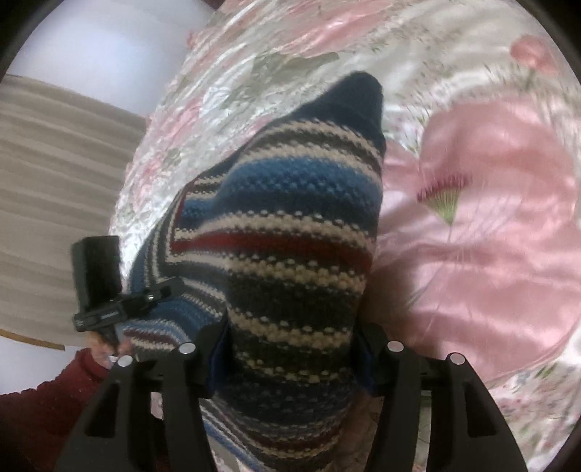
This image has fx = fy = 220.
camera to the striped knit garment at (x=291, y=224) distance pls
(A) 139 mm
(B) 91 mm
(B) 91 mm
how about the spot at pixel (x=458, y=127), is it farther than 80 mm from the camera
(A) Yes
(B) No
(A) Yes
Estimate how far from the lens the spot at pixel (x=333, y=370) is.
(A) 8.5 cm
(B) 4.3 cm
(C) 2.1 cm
(A) 8.5 cm
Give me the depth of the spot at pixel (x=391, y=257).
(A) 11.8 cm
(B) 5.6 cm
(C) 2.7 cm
(A) 11.8 cm
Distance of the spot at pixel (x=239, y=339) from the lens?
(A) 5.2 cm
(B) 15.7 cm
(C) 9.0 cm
(C) 9.0 cm
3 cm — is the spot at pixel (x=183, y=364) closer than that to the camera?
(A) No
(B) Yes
(A) No
